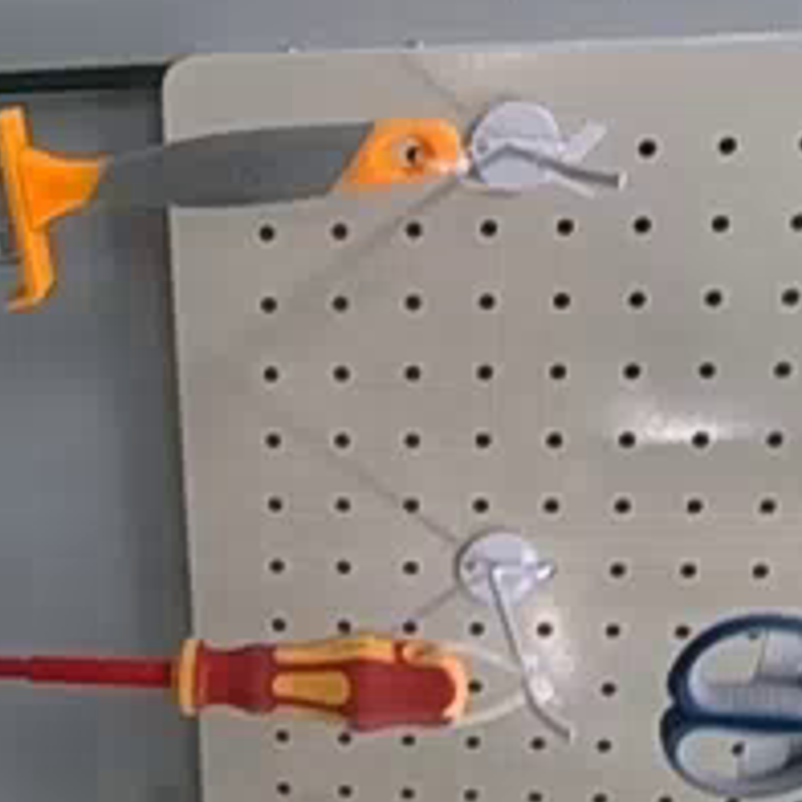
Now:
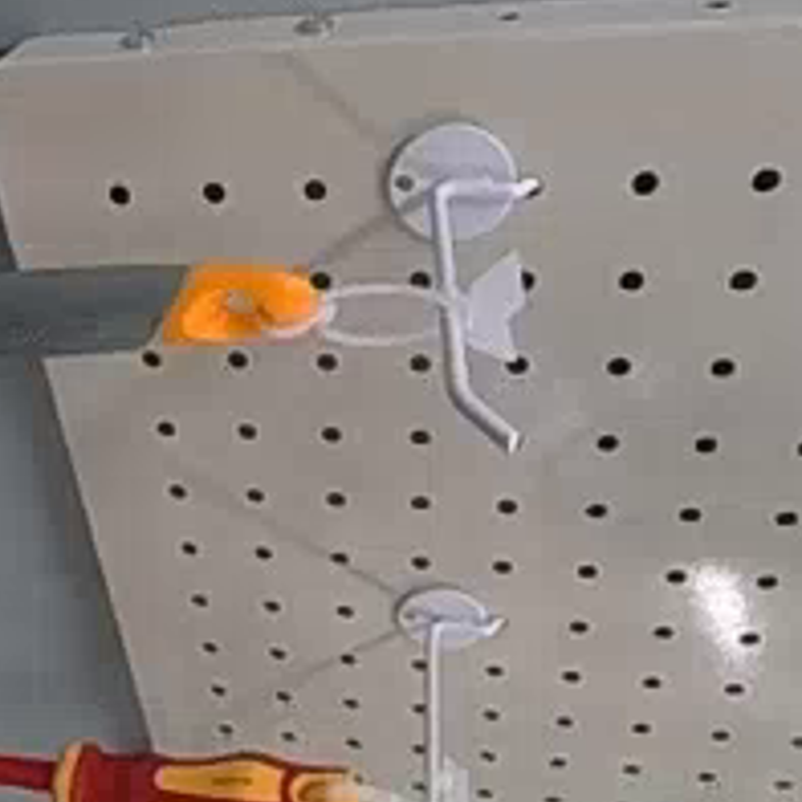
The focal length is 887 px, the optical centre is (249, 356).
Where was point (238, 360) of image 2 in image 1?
[340, 303]
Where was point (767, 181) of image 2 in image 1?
[728, 145]
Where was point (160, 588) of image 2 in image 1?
[241, 555]
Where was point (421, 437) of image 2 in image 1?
[485, 372]
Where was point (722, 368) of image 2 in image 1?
[713, 299]
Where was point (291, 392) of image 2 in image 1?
[382, 333]
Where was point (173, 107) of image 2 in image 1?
[315, 90]
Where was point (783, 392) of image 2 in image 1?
[759, 318]
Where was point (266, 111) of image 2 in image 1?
[384, 94]
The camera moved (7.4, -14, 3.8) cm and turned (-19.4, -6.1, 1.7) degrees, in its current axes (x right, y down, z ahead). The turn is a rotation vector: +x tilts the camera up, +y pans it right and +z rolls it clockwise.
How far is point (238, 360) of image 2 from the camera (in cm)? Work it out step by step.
In image 1: (340, 303)
Lens distortion: small
Without the rotation = (340, 303) rotated by (19.4, 6.1, -1.7) degrees = (443, -26)
Shift in y = -26 - 360 = -386 px
Pixels from centre = -26 - 356 = -382 px
Depth = (focal length · move down - pixels from centre · move ahead) / shift = (887 · (-14) - (-382) · 3.8) / (-386) = (-12418 - (-1451.6)) / (-386) = -10966.4 / (-386) = 28.4 cm
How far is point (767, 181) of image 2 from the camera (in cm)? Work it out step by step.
In image 1: (728, 145)
Lens distortion: small
Without the rotation = (728, 145) rotated by (19.4, 6.1, -1.7) degrees = (942, -268)
Shift in y = -268 - 181 = -449 px
Pixels from centre = -268 - 356 = -624 px
Depth = (focal length · move down - pixels from centre · move ahead) / shift = (887 · (-14) - (-624) · 3.8) / (-449) = (-12418 - (-2371.2)) / (-449) = -10046.8 / (-449) = 22.4 cm
